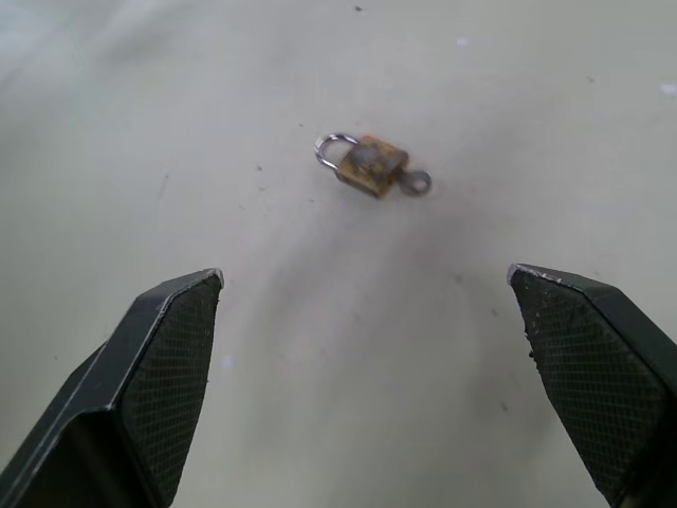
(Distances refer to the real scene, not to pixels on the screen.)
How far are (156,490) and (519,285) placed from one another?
8.5cm

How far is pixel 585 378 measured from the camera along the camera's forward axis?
0.073m

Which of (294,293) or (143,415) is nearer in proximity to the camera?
(143,415)

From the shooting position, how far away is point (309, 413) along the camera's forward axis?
0.129 meters

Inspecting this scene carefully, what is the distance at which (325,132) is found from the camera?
0.190 meters

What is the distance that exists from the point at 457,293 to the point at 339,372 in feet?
0.151

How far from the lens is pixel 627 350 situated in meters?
0.063

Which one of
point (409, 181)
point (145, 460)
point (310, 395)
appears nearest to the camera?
point (145, 460)

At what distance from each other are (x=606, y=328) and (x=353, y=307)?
0.288 ft

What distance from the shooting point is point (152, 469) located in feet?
0.206

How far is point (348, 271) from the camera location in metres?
0.155

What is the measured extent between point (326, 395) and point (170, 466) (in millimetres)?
69

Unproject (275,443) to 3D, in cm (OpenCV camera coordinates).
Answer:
(-1.7, 5.7, 12.4)

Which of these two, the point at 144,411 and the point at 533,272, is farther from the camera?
the point at 533,272

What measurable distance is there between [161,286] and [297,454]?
69mm

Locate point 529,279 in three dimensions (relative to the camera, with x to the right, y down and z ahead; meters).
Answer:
(0.045, 0.006, 0.094)

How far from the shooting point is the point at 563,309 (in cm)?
8.0

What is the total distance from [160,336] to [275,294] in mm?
92

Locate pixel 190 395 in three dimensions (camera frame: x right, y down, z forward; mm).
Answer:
(-26, 27, 78)

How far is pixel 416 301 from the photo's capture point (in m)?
0.141

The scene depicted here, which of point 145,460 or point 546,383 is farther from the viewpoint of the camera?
point 546,383

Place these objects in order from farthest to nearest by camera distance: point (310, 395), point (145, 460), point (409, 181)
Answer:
1. point (409, 181)
2. point (310, 395)
3. point (145, 460)

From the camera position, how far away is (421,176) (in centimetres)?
16.5
